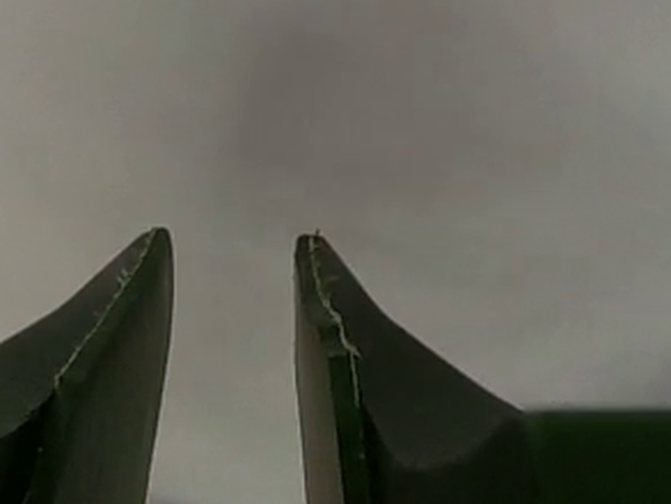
Estimate the camera's range to pixel (630, 150). I need it in inches.
about 7.3 inches
Taking depth into account, what's the distance between pixel (168, 207) and pixel (630, 150)? I need it in inches.
about 3.8 inches
how far away is pixel (287, 264) from the camera in this shot
I need it in inches.
about 7.9 inches
What's the camera's distance to pixel (408, 262)? I need it in inches.
about 7.9 inches
Estimate how far from the lens pixel (168, 207) is. I need it in inches.
about 7.6 inches
Can you tell how far pixel (617, 69) is from the camera? I need it in inches.
about 7.0 inches
Quick one: depth of pixel (406, 129)? I need it in inches.
about 7.3 inches
Pixel (468, 179) — depth? I need it in inches.
about 7.5 inches
